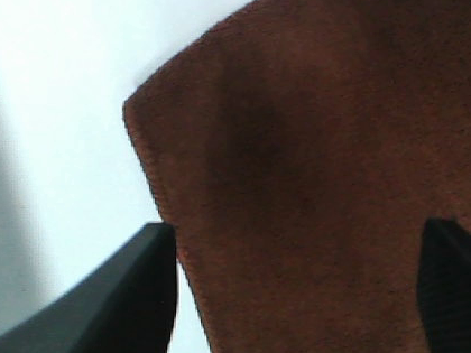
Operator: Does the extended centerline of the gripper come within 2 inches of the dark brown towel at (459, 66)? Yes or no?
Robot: no
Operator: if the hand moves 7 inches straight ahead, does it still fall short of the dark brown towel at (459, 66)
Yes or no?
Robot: no
